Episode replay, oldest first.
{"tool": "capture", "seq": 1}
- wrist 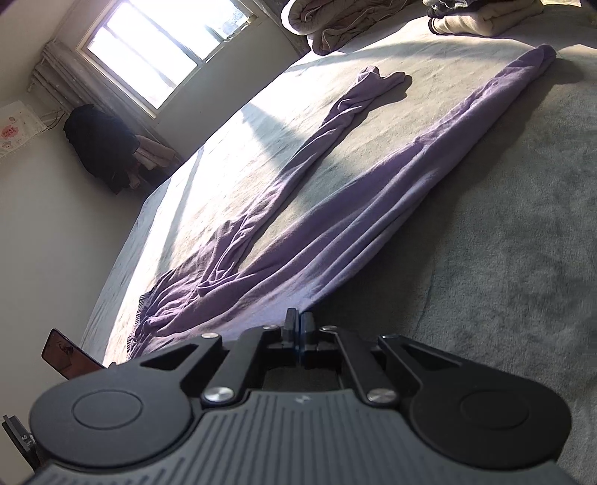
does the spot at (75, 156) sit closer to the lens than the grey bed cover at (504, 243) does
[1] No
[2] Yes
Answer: [1] No
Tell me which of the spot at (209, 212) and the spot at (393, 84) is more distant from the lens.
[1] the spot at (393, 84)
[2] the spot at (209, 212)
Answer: [2] the spot at (209, 212)
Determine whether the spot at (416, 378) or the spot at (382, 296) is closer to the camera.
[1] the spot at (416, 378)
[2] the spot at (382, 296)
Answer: [1] the spot at (416, 378)
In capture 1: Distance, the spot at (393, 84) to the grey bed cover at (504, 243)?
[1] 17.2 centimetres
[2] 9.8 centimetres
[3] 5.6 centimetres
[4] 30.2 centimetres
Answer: [4] 30.2 centimetres
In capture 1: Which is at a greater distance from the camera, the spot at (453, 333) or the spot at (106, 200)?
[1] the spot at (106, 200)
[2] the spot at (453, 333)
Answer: [1] the spot at (106, 200)
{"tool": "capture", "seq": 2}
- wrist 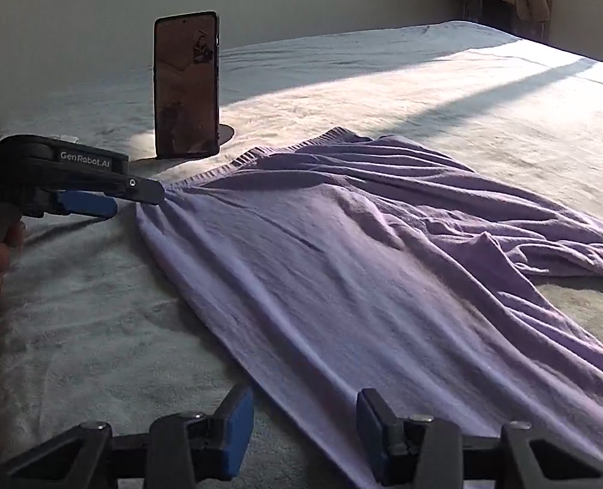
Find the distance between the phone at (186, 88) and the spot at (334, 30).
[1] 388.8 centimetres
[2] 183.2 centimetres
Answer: [2] 183.2 centimetres
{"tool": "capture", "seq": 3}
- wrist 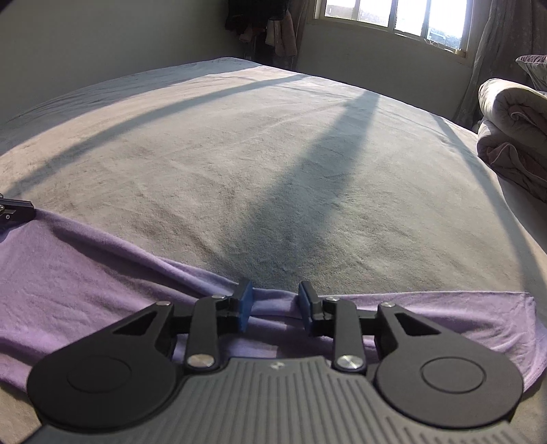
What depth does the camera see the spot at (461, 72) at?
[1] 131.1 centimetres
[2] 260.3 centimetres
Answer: [1] 131.1 centimetres
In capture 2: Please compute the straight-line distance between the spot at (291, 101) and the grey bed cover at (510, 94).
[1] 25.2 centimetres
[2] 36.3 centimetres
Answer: [2] 36.3 centimetres
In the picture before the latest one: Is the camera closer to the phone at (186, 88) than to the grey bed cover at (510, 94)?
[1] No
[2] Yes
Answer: [2] Yes
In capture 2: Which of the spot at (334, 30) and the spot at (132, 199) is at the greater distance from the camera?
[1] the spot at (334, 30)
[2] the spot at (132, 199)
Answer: [1] the spot at (334, 30)
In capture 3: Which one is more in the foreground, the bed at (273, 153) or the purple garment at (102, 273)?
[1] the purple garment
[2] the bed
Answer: [1] the purple garment
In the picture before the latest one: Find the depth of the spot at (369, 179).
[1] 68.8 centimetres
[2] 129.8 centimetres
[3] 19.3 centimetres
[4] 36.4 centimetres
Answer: [4] 36.4 centimetres
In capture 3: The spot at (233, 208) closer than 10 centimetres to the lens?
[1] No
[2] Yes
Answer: [1] No
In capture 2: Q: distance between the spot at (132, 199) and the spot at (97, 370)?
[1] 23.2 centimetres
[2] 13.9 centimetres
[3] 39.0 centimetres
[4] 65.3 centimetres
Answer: [2] 13.9 centimetres
